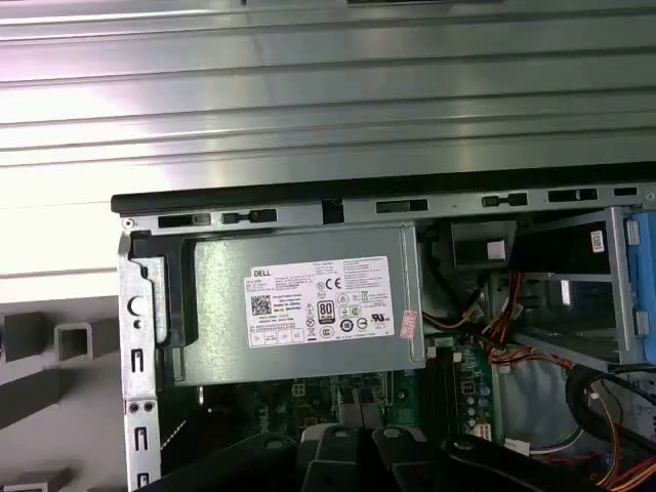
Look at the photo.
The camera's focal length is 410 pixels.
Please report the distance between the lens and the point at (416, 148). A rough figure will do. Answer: 38 cm
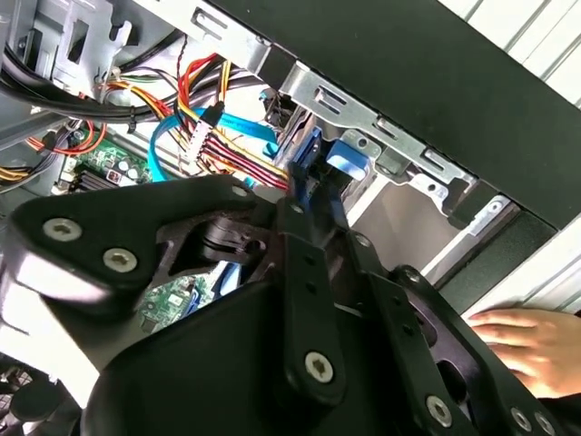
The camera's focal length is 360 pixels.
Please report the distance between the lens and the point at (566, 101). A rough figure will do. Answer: 12 cm
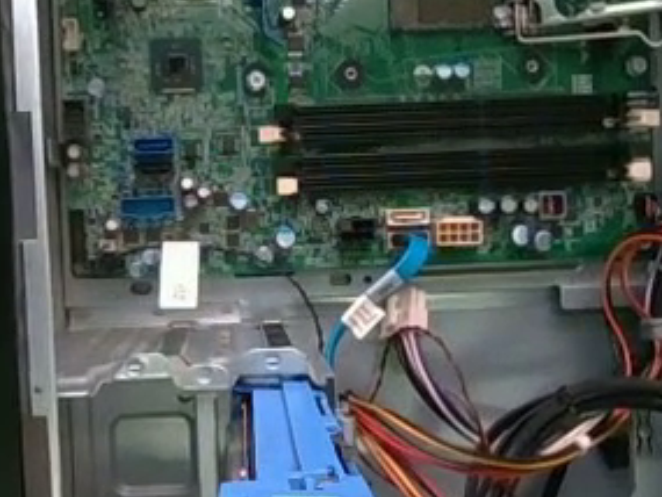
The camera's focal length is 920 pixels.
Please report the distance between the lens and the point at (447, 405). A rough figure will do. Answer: 37 cm
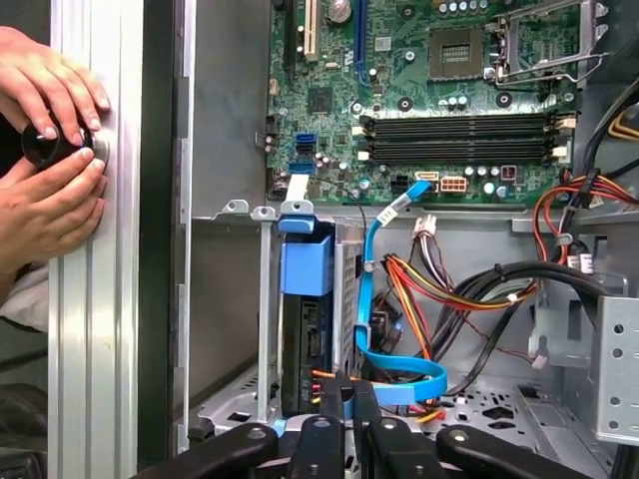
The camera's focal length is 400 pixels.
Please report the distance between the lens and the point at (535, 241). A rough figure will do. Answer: 29 cm
